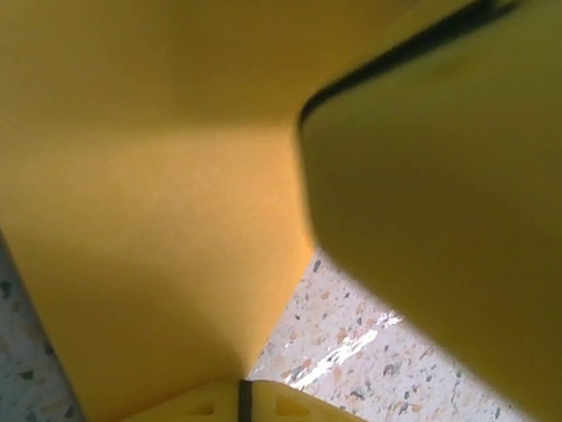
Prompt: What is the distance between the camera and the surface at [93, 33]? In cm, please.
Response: 6.1 cm.

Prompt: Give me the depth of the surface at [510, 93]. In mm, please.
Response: 33 mm.

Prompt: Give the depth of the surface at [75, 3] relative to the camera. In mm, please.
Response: 59 mm.

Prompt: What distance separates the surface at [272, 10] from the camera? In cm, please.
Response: 7.7 cm.

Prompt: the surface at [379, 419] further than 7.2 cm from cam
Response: Yep.

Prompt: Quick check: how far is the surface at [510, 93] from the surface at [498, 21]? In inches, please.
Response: 0.6 in.

